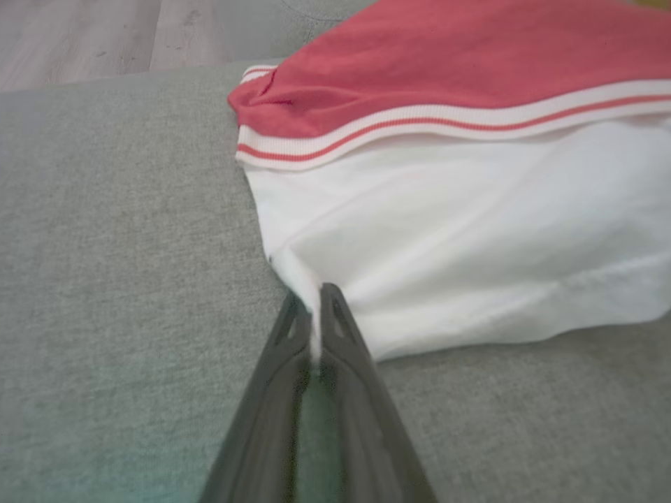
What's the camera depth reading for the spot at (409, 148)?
13.2 cm

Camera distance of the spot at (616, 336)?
10.3 cm

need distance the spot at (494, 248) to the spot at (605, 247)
3.0 cm

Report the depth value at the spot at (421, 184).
11.7 cm

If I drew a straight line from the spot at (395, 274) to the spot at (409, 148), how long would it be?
5.6 cm

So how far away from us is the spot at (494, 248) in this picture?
9.8 cm

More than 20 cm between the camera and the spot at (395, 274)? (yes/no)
no

